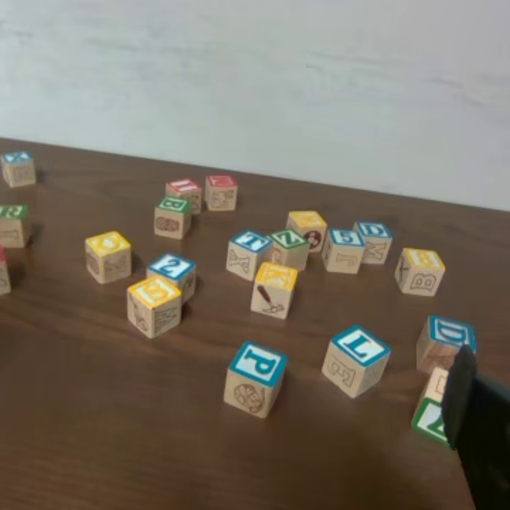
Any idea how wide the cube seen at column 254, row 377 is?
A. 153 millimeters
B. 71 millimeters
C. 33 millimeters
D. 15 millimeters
C
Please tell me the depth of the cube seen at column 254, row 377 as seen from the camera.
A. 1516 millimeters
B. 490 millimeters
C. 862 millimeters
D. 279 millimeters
D
